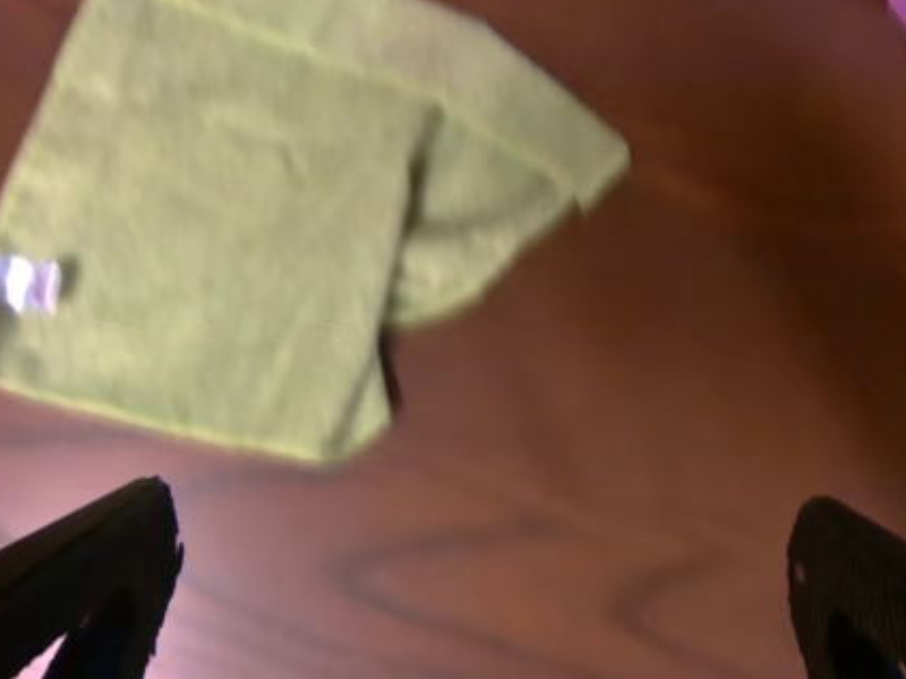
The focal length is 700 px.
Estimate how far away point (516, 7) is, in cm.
38.8
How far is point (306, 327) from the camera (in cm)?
31.4
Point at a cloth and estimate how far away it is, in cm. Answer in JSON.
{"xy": [233, 231], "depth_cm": 34.0}
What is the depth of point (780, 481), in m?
0.363
